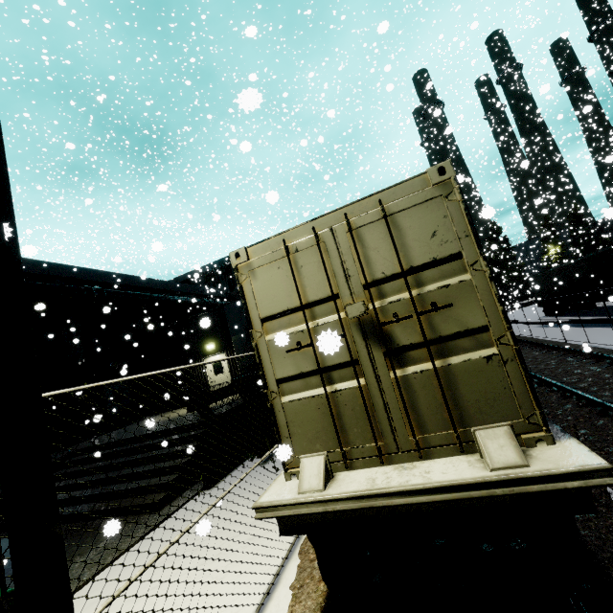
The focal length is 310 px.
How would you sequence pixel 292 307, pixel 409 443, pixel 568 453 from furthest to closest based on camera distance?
pixel 292 307, pixel 409 443, pixel 568 453

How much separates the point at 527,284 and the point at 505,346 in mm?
68229

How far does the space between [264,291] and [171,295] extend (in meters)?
23.3

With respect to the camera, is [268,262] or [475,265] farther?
[268,262]

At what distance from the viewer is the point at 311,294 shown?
336cm

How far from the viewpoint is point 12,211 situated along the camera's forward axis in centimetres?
217

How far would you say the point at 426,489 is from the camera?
2.47m

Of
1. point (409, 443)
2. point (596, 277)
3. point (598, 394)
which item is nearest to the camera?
point (409, 443)

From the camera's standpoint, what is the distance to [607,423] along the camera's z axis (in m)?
5.57

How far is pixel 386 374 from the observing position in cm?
305

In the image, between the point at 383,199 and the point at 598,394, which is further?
the point at 598,394

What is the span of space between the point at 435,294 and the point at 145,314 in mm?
22278

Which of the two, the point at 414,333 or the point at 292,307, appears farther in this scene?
the point at 292,307

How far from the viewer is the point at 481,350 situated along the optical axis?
2.82 m

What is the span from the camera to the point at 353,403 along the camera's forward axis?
316 cm

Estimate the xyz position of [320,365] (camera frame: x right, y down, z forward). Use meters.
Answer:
(0.15, 0.63, 3.30)

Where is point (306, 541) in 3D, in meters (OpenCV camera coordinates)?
(-0.01, 3.72, 4.85)

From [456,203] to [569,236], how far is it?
8728 cm

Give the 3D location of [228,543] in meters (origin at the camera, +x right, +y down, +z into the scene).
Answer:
(-1.38, 4.21, 5.44)

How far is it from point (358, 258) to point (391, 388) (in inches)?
52.9

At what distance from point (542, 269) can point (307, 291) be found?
84986mm

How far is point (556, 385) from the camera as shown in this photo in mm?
7934

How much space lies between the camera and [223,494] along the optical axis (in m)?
3.66
